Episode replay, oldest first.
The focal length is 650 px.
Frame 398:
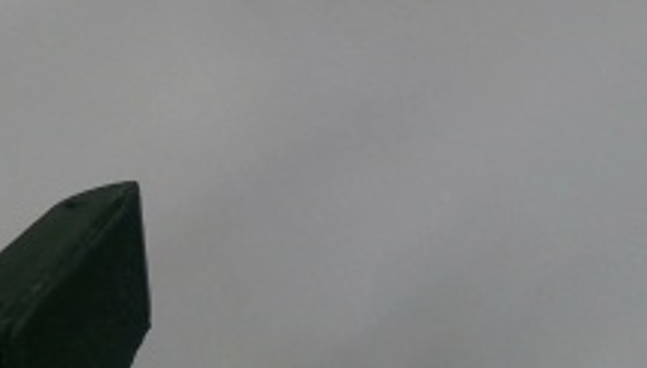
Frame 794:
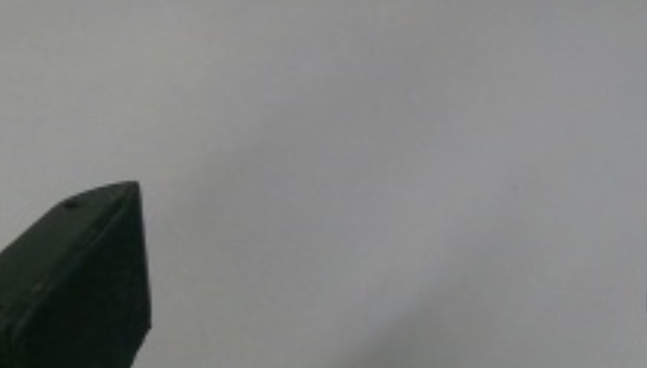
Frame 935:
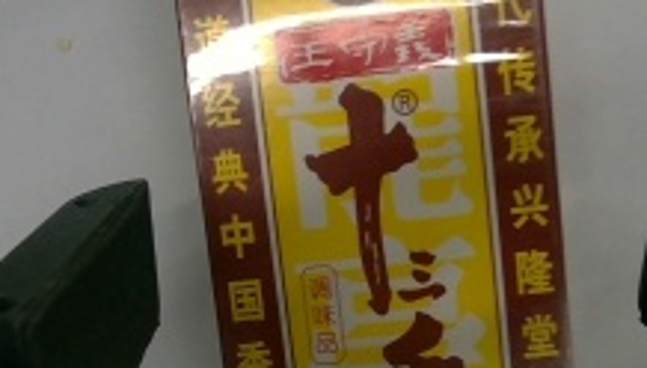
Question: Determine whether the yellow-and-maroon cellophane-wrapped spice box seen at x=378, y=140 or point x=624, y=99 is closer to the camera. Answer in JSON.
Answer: {"estimate": "yellow-and-maroon cellophane-wrapped spice box seen at x=378, y=140"}

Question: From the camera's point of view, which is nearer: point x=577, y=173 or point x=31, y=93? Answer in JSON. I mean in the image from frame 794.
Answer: {"estimate": "point x=577, y=173"}

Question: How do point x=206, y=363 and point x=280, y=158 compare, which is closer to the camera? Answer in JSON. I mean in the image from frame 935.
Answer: {"estimate": "point x=280, y=158"}

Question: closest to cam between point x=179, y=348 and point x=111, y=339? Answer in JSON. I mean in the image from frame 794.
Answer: {"estimate": "point x=111, y=339"}

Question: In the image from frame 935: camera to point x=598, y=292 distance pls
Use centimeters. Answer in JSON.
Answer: {"estimate_cm": 13}

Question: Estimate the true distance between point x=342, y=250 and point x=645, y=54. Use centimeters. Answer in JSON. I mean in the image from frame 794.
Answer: {"estimate_cm": 11}

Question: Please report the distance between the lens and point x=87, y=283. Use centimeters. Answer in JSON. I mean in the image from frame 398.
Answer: {"estimate_cm": 8}

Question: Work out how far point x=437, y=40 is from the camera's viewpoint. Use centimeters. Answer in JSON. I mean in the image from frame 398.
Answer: {"estimate_cm": 25}

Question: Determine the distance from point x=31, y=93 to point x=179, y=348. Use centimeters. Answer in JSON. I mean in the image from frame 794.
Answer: {"estimate_cm": 11}

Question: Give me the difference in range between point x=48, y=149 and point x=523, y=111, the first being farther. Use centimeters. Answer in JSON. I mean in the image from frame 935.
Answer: {"estimate_cm": 3}

